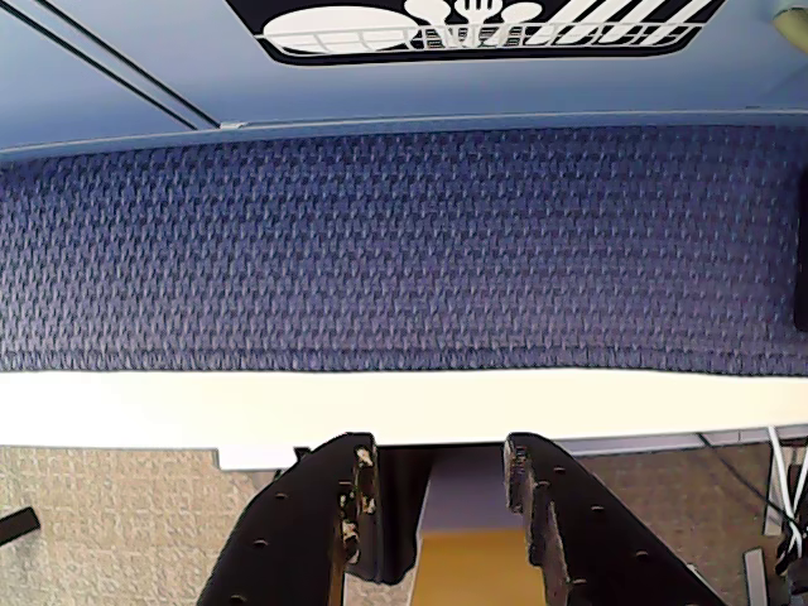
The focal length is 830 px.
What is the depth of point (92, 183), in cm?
29.8
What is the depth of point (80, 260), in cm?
29.9
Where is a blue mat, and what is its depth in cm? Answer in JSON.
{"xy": [404, 240], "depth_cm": 29.1}
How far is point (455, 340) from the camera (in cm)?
29.4
